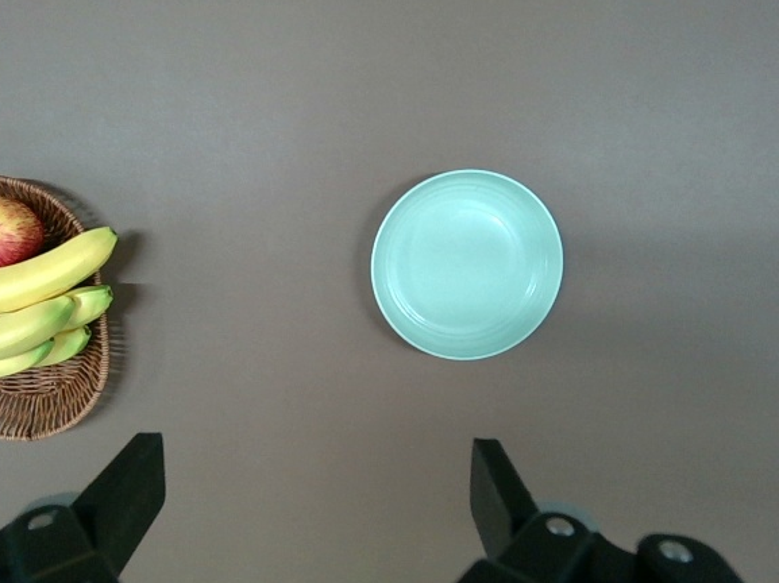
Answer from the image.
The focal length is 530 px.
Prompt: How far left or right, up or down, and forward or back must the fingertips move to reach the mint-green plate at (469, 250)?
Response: Right 13.5 cm, then up 4.9 cm, then forward 40.0 cm.

